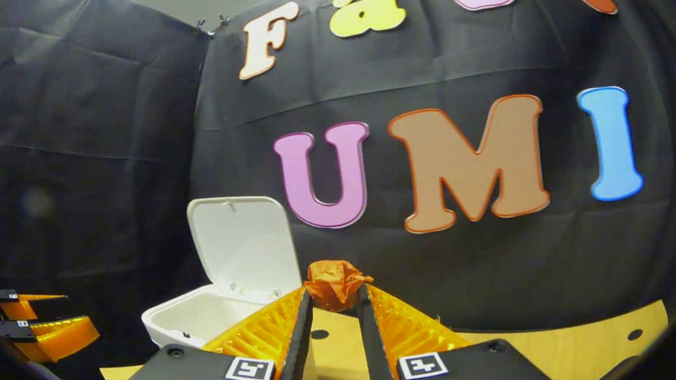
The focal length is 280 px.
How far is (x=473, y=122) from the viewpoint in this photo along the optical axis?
1.941 feet

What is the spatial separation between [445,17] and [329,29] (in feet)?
1.18

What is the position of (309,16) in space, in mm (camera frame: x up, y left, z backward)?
(651, 81, -738)

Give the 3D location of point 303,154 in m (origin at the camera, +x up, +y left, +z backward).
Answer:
(0.115, 0.095, -0.761)

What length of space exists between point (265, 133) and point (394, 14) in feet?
1.85

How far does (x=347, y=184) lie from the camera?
0.74 metres

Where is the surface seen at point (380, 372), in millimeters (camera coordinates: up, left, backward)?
(-69, -15, -72)

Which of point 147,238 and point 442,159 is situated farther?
point 147,238

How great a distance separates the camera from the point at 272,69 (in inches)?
31.19

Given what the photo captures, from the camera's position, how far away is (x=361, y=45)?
0.69 m

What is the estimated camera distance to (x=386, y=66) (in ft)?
2.20

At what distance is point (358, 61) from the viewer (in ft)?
2.29

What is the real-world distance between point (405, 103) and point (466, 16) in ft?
1.16

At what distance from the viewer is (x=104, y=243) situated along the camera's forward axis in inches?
29.42

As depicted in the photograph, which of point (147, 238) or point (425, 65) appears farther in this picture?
point (147, 238)

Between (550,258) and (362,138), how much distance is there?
2.022ft

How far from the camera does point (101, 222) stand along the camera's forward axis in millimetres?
748

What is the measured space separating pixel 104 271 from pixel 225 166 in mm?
715

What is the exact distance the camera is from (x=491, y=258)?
0.60 meters

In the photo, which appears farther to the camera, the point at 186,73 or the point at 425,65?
the point at 186,73

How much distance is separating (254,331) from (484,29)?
2.665 feet
